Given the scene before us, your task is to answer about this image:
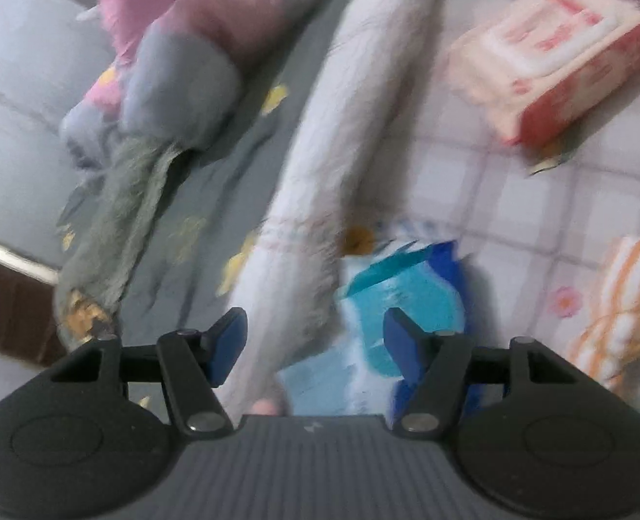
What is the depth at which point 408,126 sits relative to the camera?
0.319 meters

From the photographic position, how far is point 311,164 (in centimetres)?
29.7

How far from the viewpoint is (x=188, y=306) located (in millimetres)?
402

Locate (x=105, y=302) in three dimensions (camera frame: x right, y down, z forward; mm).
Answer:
(-364, 78, 543)

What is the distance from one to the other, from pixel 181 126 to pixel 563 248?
1.591ft

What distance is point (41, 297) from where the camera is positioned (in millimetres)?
2041

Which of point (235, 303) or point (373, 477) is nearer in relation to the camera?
point (373, 477)

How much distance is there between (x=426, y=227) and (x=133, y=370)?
25.1 centimetres

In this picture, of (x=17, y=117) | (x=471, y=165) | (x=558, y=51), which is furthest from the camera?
(x=17, y=117)

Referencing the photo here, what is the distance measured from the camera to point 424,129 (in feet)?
1.014

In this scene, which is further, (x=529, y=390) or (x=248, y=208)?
(x=248, y=208)

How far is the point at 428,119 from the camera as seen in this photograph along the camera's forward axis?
12.13 inches

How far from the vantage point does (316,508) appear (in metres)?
0.042

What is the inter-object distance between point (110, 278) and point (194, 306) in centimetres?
27.1

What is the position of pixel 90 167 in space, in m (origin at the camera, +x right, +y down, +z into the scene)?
(-0.755, -0.292, 1.000)

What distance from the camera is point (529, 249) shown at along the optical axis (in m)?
0.229

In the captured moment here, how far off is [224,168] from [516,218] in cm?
37.6

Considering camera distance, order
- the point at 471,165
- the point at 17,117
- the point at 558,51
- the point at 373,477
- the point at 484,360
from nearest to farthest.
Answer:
the point at 373,477, the point at 484,360, the point at 558,51, the point at 471,165, the point at 17,117

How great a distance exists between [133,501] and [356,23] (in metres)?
0.437

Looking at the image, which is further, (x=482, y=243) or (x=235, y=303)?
(x=235, y=303)

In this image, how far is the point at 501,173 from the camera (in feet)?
0.838

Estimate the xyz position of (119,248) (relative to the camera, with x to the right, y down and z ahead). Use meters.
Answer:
(-0.338, -0.016, 0.551)

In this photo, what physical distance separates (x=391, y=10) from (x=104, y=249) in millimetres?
566
